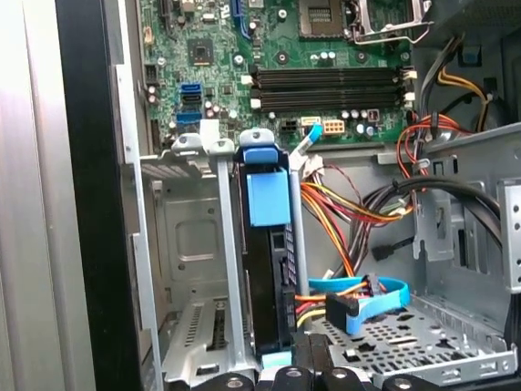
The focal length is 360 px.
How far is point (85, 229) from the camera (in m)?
0.153
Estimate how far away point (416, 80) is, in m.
0.347
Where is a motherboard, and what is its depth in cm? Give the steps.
Pixel: (256, 56)
Endpoints: (144, 67), (408, 65)
Size in pixels = sqrt((408 - 144)**2 + (67 - 65)**2) = 264 px
Physical size ~ 23.7 cm
Distance from the camera = focal length * physical size / size in pixels = 360 * 23.7 / 264 = 32.3 cm
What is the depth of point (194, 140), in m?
0.174
